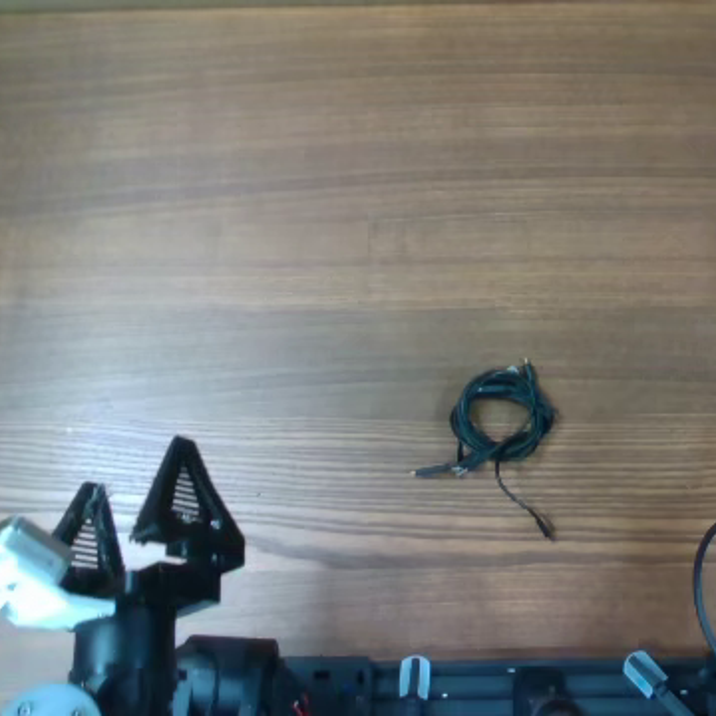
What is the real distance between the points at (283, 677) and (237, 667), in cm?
4.5
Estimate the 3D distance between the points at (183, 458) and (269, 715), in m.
0.261
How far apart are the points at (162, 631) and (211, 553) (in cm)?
5.3
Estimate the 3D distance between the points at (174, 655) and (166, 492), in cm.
9.9
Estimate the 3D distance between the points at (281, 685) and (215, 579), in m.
0.203
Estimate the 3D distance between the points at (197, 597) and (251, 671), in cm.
16.9
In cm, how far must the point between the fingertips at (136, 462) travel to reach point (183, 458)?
5.1
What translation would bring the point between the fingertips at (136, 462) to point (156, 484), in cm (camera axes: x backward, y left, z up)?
5.8, -3.5, -0.6
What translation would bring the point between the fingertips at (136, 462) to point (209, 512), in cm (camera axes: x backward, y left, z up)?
3.6, -6.0, -2.7
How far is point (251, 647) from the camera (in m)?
0.706
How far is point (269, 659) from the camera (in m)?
0.708
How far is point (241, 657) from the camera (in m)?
0.697
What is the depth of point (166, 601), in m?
0.547
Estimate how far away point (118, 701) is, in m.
0.466
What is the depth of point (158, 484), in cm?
54.2
